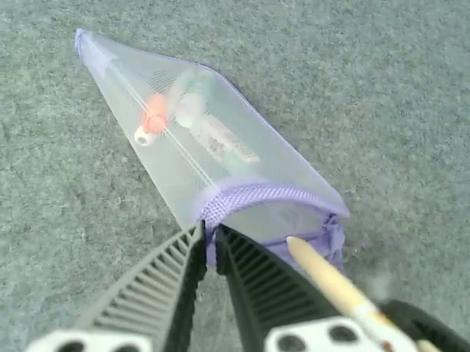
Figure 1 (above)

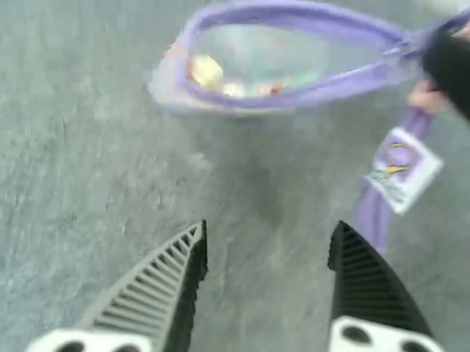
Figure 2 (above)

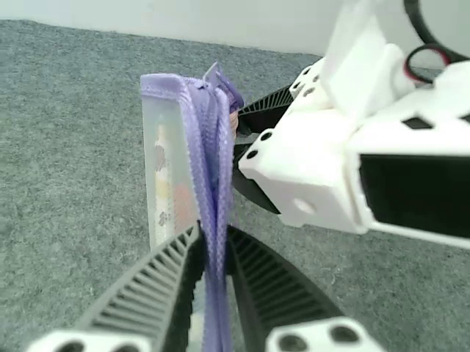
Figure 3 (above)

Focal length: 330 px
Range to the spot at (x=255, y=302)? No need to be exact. around 0.09 m
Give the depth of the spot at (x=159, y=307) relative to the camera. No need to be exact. around 0.09 m
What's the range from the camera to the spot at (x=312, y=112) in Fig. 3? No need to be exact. around 0.12 m
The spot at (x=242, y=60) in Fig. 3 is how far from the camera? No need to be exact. around 0.51 m
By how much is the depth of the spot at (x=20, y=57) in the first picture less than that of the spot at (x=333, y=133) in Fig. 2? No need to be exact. 0.09 m
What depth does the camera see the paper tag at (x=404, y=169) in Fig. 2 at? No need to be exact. around 0.15 m
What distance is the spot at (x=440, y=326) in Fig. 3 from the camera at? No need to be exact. around 0.37 m
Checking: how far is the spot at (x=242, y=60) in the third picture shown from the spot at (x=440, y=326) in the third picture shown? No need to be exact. around 0.43 m
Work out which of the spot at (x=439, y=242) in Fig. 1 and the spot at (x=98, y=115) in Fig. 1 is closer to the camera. the spot at (x=98, y=115) in Fig. 1
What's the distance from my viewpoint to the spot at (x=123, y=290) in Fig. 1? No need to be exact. around 0.09 m
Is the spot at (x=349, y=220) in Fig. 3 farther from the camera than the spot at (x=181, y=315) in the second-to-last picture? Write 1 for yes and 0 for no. 1
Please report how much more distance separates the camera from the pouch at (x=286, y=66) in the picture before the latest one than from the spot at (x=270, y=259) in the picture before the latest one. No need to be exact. around 0.05 m
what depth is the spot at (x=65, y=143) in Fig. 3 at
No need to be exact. around 0.36 m
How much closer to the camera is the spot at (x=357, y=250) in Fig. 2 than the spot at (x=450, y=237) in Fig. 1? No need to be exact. 0.26 m
